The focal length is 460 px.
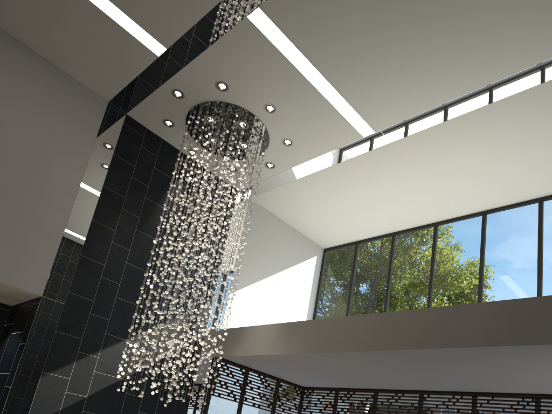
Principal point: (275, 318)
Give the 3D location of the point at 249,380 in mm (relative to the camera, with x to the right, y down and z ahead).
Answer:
(-480, 1108, 8358)

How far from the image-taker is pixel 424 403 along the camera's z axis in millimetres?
7471

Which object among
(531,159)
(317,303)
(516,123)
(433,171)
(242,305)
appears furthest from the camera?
(317,303)

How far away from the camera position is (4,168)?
588 centimetres

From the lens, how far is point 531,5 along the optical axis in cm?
453

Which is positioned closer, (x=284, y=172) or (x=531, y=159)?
(x=531, y=159)

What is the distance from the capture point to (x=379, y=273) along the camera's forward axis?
9096 mm

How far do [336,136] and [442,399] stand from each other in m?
4.36

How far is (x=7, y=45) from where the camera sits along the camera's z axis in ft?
19.8

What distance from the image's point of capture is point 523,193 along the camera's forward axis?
729 centimetres

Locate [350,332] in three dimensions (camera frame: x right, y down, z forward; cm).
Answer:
(98, 18, 610)

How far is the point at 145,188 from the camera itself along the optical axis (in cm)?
729

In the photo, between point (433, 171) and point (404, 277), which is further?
point (404, 277)

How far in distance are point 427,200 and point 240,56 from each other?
3.94 m

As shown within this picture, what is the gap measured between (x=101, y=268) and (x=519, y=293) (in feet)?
20.5

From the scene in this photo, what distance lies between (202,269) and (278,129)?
2542 mm

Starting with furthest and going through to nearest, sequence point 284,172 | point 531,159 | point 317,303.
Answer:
point 317,303, point 284,172, point 531,159

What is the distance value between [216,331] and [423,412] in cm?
362

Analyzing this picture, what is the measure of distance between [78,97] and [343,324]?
16.3 feet

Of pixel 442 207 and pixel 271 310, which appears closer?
pixel 442 207

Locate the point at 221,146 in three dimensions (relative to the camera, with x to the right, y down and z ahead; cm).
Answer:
(-88, -278, 750)

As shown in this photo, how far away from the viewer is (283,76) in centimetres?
591

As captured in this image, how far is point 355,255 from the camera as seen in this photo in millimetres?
9655
